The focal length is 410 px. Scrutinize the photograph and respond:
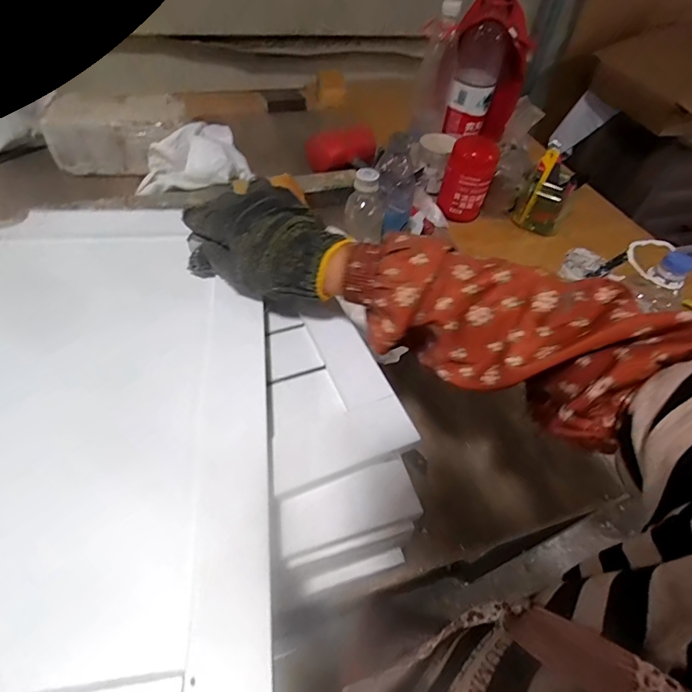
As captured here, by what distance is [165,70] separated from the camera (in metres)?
1.07

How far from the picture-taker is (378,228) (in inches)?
22.90

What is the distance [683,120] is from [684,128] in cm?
3.4

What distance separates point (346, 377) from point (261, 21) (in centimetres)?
116.5

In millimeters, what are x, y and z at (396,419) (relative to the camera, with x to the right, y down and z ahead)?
(37, 55, 305)

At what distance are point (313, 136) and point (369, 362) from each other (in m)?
0.72

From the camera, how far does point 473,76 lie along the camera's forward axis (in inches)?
32.48

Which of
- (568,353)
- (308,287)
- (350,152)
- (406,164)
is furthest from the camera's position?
(350,152)

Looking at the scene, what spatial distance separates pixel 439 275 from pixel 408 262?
0.075 ft

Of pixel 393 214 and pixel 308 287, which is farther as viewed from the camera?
pixel 393 214

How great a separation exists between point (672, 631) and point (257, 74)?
1.33m

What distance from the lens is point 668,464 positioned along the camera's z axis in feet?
0.66

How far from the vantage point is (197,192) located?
2.283ft

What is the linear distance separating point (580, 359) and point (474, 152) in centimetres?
58.8

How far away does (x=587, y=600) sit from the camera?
0.648 feet

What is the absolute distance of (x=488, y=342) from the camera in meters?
0.29

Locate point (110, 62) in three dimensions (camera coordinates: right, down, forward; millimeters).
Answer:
(-581, -698, 1017)

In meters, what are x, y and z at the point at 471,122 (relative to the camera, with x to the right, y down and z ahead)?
(0.266, -0.474, 0.877)

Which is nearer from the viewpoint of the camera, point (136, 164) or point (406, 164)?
point (406, 164)

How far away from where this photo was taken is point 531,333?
266mm

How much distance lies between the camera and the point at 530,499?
446 millimetres

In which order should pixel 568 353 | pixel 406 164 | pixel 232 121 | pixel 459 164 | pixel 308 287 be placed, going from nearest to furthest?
pixel 568 353
pixel 308 287
pixel 406 164
pixel 459 164
pixel 232 121

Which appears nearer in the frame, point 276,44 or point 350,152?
point 350,152
